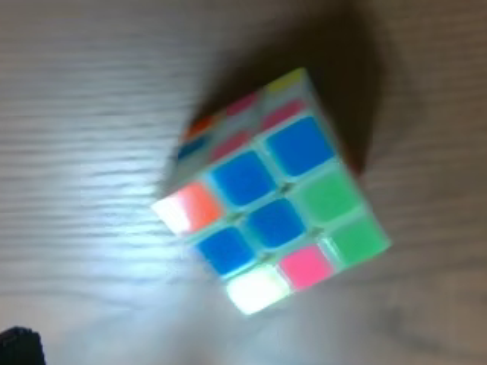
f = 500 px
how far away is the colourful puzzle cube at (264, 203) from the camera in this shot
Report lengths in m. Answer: 0.153 metres.
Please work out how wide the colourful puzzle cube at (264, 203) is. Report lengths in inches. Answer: 2.2 inches.
